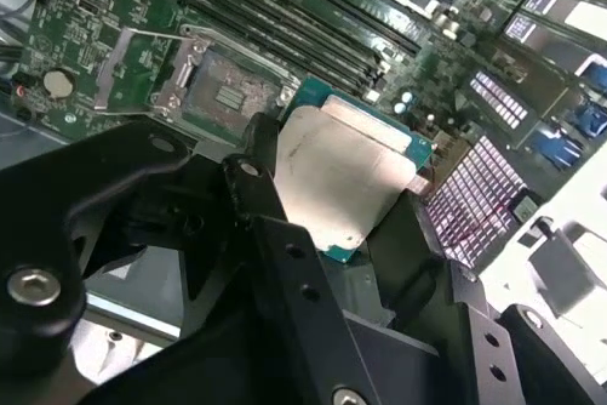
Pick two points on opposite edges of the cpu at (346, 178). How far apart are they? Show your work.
Real span ~ 4.3 cm
Endpoints: (277, 137), (392, 206)
Apparent span = sqrt((392 - 277)**2 + (206 - 137)**2) = 134 px
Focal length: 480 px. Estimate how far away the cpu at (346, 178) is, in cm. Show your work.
Depth = focal length * real span / apparent span = 480 * 4.3 / 134 = 15.4 cm
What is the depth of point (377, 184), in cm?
15.0
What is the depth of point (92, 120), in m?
0.367
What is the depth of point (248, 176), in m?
0.111
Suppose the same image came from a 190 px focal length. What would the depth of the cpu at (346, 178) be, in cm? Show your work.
Depth = focal length * real span / apparent span = 190 * 4.3 / 134 = 6.1 cm
